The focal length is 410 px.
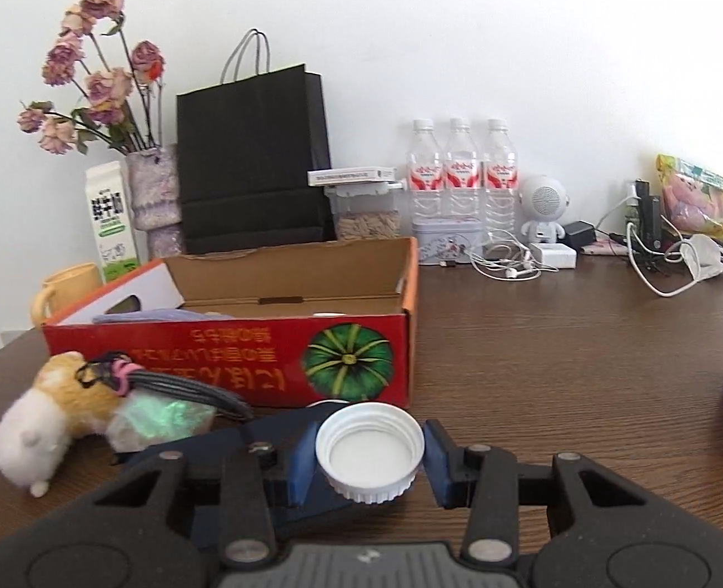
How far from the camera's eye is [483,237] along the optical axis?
619mm

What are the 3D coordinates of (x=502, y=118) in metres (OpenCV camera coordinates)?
(0.243, -0.313, 0.651)

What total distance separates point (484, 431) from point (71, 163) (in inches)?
41.10

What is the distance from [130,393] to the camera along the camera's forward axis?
21.0cm

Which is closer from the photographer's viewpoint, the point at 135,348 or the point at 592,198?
the point at 135,348

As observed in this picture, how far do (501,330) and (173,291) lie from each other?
1.328 ft

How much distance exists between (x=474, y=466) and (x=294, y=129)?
60.4cm

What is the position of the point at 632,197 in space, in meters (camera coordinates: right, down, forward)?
(0.485, -0.185, 0.616)

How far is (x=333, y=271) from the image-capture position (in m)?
0.481

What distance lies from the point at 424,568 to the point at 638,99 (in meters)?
0.848

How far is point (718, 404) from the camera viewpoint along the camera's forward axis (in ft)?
0.717

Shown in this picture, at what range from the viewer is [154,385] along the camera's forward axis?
210 mm

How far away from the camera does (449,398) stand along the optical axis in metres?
0.282

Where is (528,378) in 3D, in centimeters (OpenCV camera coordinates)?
(12.8, 6.3, 29.4)

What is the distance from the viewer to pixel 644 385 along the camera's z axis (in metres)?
0.262

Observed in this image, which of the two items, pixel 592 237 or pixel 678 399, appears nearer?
pixel 678 399

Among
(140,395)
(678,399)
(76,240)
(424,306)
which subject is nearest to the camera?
(140,395)

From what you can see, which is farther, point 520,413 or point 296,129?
point 296,129

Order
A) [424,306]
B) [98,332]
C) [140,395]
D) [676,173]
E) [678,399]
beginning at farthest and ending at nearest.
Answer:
[676,173] > [424,306] > [98,332] > [678,399] > [140,395]

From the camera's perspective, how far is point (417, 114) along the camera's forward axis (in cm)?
67.3

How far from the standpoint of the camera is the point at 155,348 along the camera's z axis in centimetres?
27.8

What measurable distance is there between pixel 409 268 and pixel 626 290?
333 millimetres

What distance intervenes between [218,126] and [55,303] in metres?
0.380
